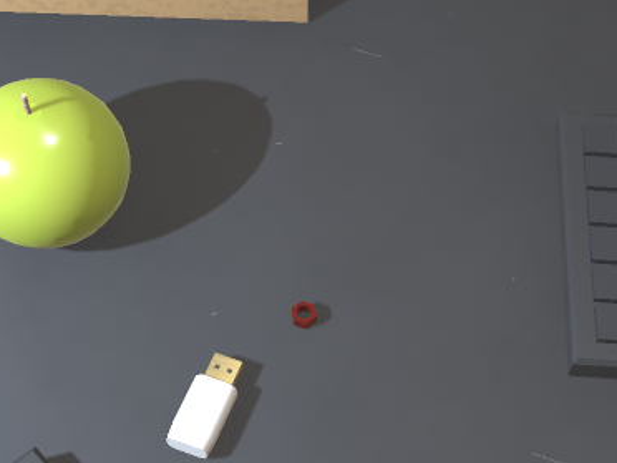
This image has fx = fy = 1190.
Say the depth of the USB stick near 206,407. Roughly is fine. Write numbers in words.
four hundred sixty millimetres
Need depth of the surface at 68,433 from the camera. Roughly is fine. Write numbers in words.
four hundred sixty-four millimetres
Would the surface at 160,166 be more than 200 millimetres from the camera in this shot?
yes
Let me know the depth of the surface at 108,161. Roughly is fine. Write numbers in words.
four hundred seventy-nine millimetres
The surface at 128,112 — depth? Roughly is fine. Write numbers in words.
five hundred fifty-five millimetres
